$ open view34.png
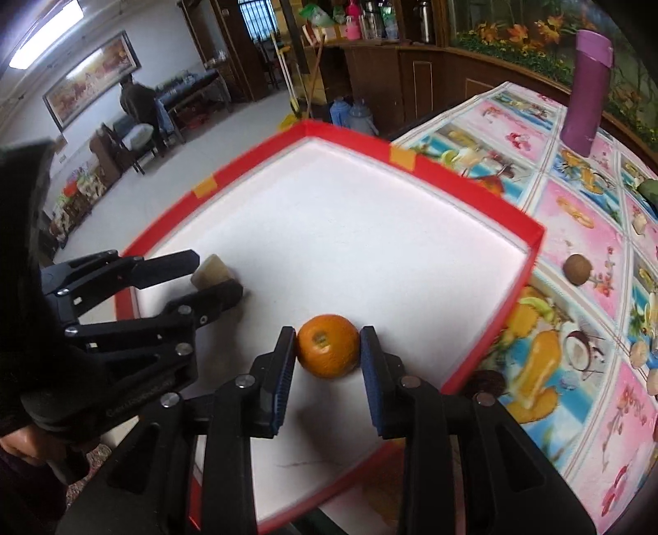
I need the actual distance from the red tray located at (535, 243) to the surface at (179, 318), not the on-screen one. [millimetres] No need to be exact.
203 millimeters
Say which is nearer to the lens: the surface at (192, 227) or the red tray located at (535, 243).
The red tray located at (535, 243)
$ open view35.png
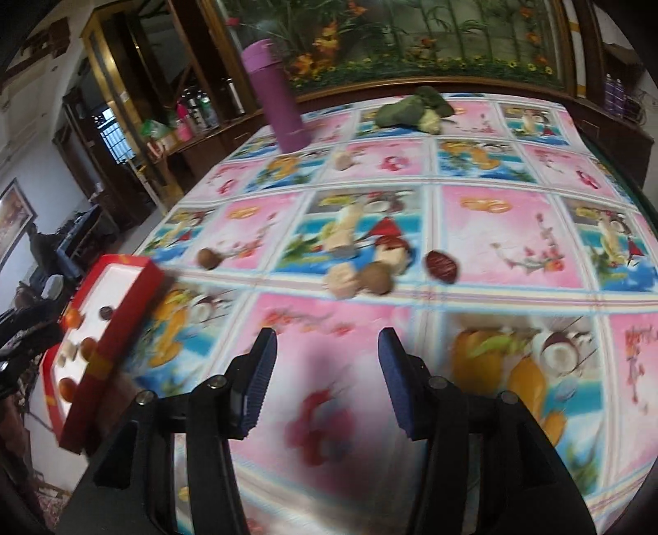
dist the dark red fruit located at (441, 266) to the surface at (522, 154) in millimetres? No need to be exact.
268 millimeters
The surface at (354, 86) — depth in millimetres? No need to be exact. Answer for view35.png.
966 millimeters
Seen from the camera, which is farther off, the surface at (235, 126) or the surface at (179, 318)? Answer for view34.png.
The surface at (235, 126)
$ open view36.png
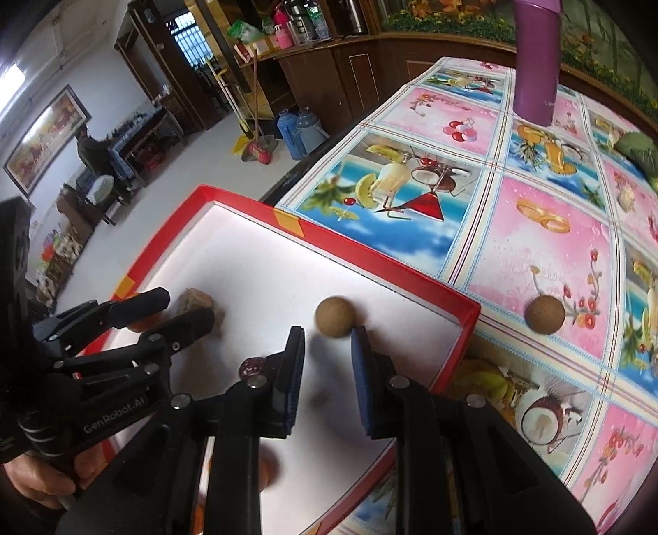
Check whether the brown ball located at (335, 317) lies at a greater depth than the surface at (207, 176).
No
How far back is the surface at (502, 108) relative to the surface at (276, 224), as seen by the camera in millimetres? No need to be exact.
52 millimeters
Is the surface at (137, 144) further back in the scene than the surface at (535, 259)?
Yes
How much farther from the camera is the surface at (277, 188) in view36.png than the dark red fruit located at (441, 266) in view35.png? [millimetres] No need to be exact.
76 millimeters
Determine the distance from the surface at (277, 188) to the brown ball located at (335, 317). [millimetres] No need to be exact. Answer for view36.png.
158 millimeters
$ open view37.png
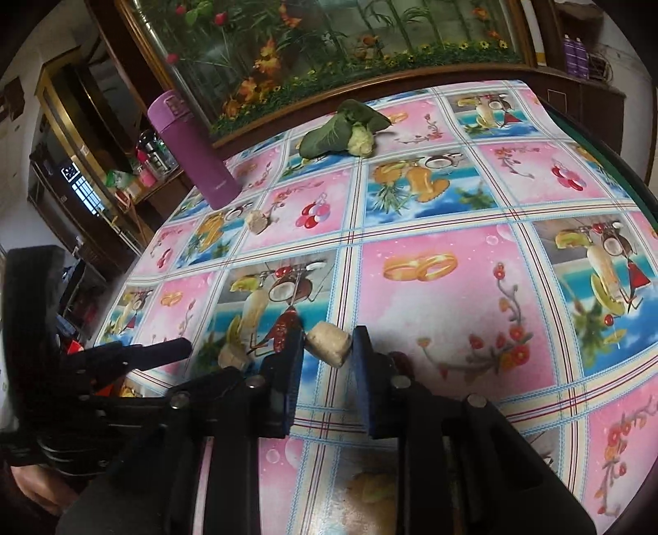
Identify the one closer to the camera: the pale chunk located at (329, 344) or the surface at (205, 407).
The surface at (205, 407)
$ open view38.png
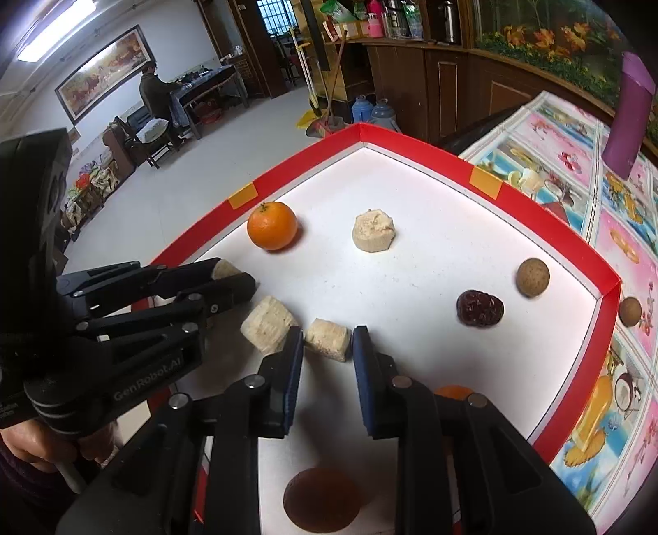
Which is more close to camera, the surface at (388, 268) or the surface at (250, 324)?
The surface at (250, 324)
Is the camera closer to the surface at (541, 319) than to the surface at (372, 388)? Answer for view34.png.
No
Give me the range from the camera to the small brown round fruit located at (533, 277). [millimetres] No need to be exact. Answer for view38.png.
104 millimeters
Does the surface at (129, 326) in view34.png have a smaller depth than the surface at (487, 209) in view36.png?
Yes
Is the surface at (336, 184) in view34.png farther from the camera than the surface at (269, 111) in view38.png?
No
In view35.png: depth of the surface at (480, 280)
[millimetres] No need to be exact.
155 millimeters
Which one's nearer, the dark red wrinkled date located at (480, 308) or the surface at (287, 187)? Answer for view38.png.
The dark red wrinkled date located at (480, 308)
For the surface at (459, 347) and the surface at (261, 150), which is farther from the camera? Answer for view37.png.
The surface at (261, 150)
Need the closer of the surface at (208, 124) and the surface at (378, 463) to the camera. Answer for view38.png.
The surface at (378, 463)
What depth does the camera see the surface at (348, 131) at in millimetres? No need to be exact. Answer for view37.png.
294 millimeters
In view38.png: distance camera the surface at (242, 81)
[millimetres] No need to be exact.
2579 millimeters
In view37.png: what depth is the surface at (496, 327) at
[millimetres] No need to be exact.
120 millimeters
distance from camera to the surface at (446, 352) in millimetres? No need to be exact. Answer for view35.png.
132 millimeters
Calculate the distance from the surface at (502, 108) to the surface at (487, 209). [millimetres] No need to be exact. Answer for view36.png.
223 millimeters
